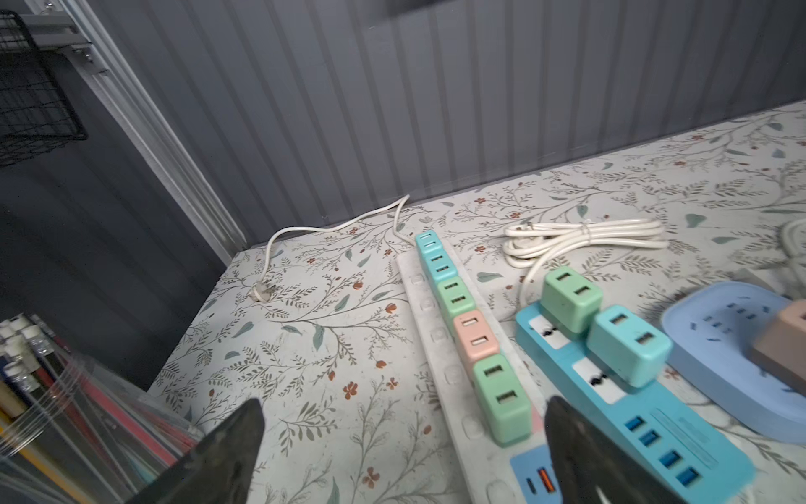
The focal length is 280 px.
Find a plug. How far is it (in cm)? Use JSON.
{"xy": [625, 340], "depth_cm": 19.0}
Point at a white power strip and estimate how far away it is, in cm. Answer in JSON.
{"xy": [493, 487], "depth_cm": 18.7}
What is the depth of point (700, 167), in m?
0.416
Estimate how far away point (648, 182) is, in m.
0.424
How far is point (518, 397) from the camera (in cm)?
18.0
